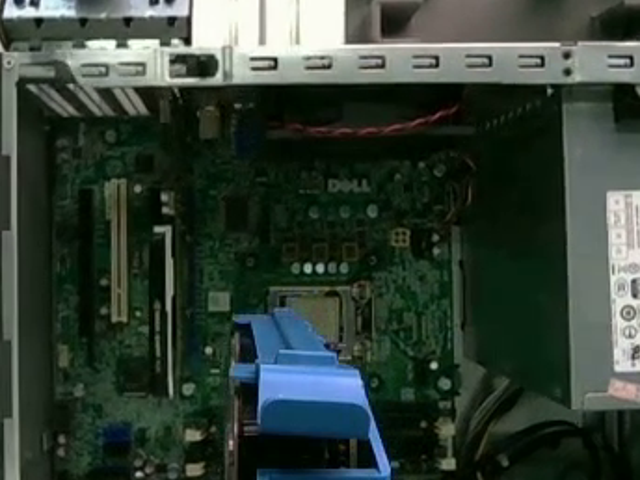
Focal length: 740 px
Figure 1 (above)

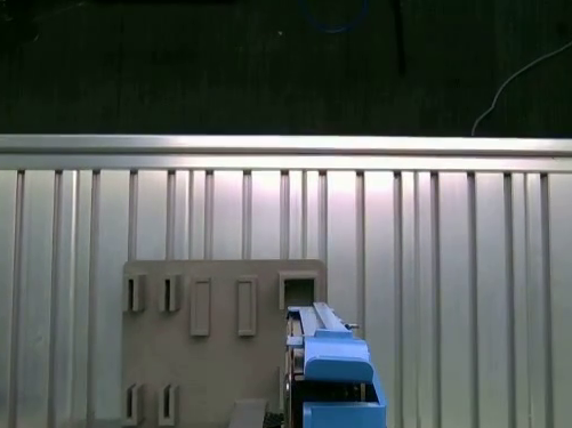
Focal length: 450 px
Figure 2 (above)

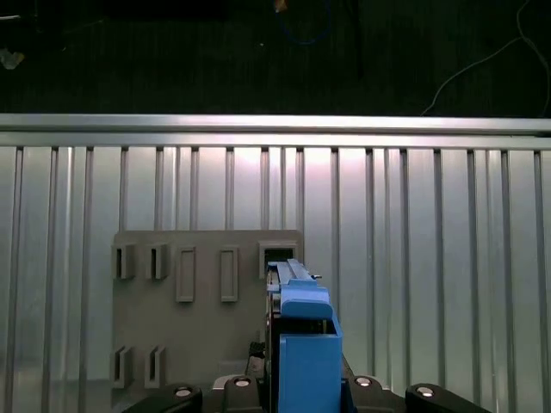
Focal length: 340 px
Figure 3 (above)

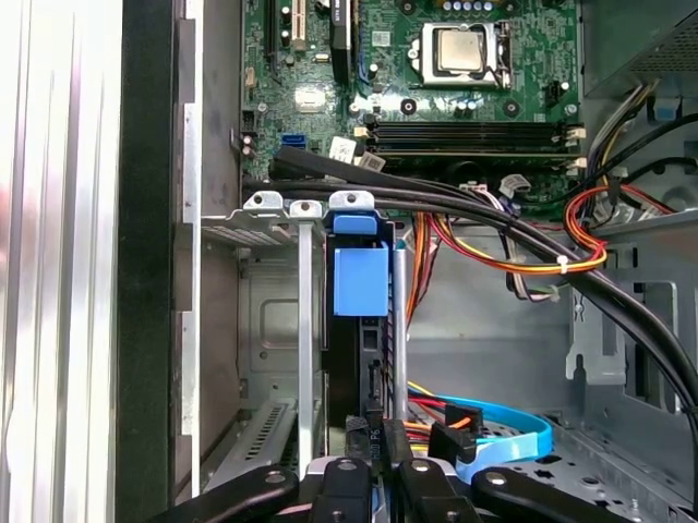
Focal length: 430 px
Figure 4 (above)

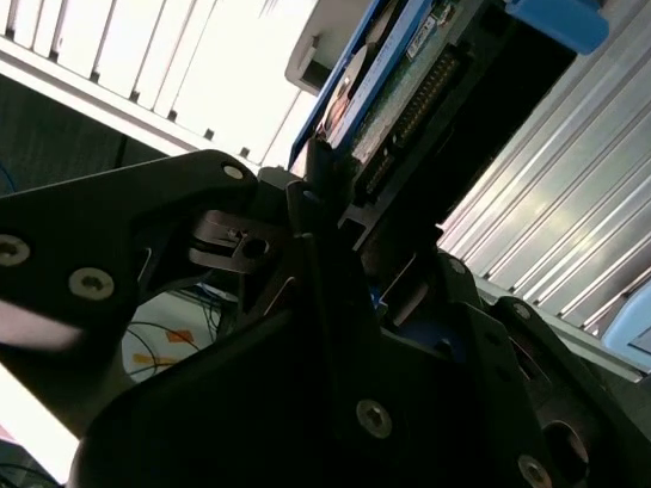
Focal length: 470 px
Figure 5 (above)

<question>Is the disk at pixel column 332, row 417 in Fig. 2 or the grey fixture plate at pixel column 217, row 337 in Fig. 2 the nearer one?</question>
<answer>disk</answer>
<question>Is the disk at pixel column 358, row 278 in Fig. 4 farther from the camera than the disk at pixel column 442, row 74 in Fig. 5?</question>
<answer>Yep.</answer>
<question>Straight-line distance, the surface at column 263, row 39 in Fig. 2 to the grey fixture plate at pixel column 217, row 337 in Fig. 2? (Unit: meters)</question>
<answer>1.040</answer>
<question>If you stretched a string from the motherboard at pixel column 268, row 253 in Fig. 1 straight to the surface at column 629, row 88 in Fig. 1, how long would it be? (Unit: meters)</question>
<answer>0.219</answer>
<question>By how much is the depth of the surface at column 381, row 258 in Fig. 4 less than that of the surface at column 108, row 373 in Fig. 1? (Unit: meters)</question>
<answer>0.271</answer>
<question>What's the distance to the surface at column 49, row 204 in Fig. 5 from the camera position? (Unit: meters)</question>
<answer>0.079</answer>
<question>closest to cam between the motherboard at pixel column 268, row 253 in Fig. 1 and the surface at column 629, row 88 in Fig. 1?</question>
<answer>surface at column 629, row 88 in Fig. 1</answer>
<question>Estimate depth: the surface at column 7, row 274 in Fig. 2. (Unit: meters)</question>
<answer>0.467</answer>
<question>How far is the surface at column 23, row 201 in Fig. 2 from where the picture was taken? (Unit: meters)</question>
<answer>0.477</answer>
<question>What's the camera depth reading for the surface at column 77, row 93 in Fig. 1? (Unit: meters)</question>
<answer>0.365</answer>
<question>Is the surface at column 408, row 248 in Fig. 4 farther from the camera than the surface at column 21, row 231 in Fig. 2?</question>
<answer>Nope.</answer>
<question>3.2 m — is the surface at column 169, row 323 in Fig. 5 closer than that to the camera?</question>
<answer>Yep.</answer>
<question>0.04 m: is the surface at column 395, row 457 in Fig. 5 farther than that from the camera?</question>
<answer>Yep.</answer>
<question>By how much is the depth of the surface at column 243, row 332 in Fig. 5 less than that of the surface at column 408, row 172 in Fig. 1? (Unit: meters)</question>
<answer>0.381</answer>
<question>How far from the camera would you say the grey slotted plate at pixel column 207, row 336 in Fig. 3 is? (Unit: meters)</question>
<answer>0.365</answer>
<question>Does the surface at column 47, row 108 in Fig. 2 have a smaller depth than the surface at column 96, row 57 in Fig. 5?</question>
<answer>Nope.</answer>
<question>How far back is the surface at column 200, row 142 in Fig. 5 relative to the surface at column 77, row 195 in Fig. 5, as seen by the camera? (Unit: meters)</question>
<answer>0.392</answer>
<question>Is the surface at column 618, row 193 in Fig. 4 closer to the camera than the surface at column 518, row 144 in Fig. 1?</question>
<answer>Yep.</answer>
